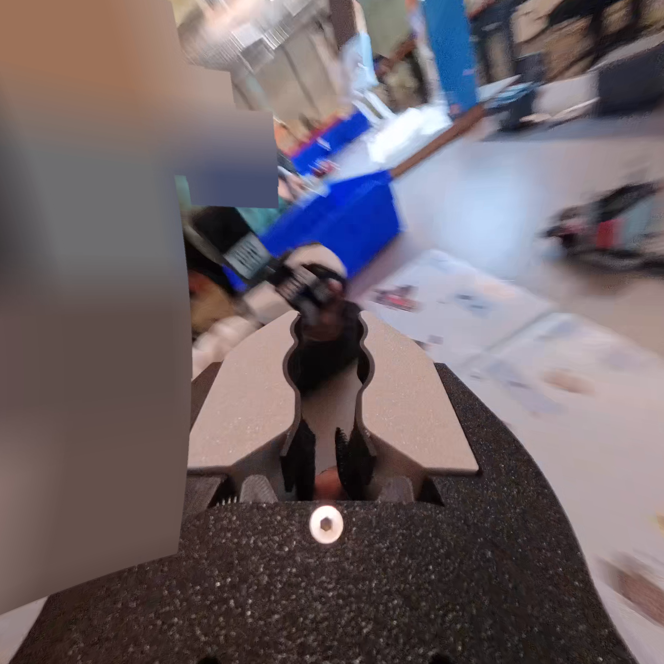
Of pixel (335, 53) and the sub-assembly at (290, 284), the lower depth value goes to the sub-assembly at (290, 284).
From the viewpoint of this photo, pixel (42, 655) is 3.9 cm away.
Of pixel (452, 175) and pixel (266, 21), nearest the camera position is pixel (452, 175).
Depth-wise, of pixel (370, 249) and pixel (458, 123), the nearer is pixel (370, 249).
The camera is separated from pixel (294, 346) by 10.2 cm.
